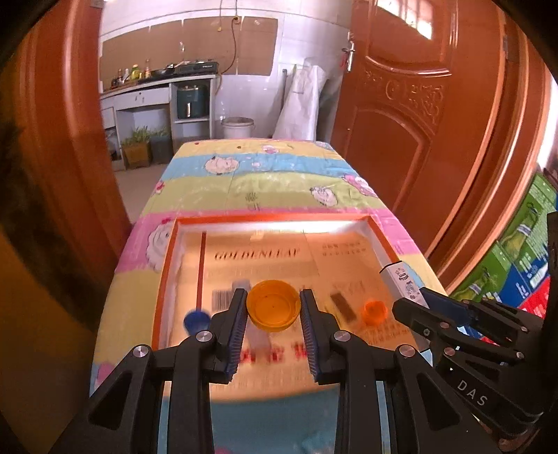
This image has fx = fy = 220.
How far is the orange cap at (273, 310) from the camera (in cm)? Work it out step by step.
Physical size ≈ 2.9 cm
Edge pixels: (273, 279), (273, 332)
Size in pixels = 332 − 279 = 53 px
Distance = focal length × physical size / size in pixels = 220 × 2.9 / 53 = 12.0 cm
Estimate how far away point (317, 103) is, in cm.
129.8
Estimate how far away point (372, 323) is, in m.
0.213
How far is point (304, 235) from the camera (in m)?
0.322
